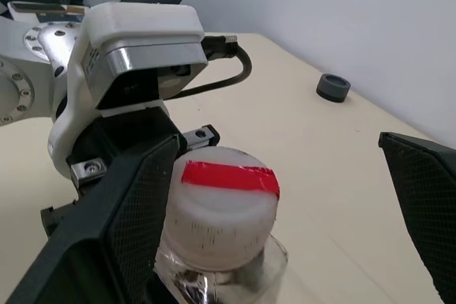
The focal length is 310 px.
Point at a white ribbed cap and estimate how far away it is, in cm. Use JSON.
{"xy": [216, 228], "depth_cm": 10.4}
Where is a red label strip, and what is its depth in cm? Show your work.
Pixel: (206, 174)
Opposite edges: (185, 168), (278, 184)
Span in pixels = √((278 − 185)² + (184 − 168)²) = 94 px
True span ≈ 3.6 cm
Distance from the camera = focal length × true span / span in pixels = 310 × 3.6 / 94 = 11.9 cm
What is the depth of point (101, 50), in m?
0.115
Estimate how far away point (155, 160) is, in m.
0.082
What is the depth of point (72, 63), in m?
0.138
